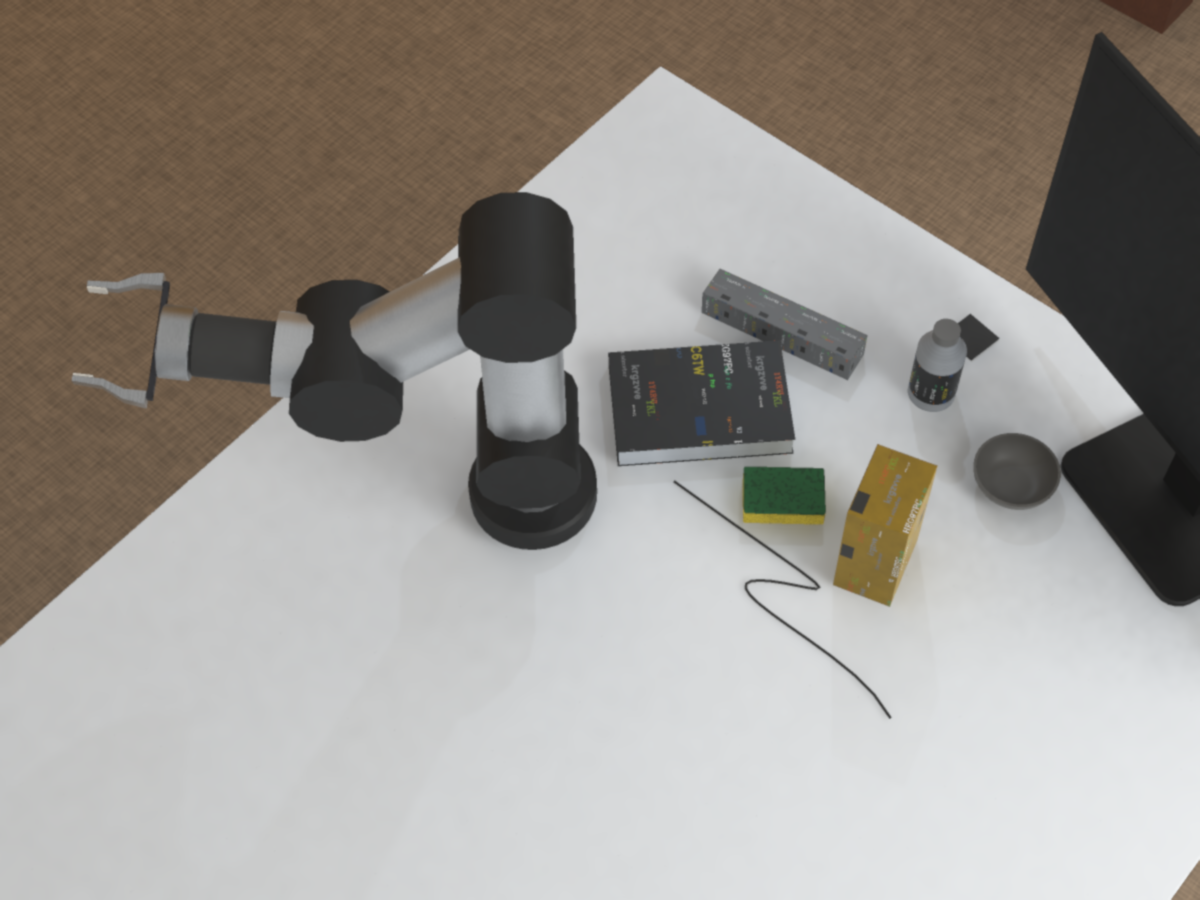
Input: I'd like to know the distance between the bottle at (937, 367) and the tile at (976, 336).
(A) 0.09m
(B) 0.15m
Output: B
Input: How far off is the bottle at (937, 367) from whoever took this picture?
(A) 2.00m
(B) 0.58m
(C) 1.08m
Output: A
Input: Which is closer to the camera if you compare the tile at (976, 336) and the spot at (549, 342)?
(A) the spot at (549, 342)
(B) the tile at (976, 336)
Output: A
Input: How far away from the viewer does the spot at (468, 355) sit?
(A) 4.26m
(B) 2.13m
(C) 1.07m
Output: B
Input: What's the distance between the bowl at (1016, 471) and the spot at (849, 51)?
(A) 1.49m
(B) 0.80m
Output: A
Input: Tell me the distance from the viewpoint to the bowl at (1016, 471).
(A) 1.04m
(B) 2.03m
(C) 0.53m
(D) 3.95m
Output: B
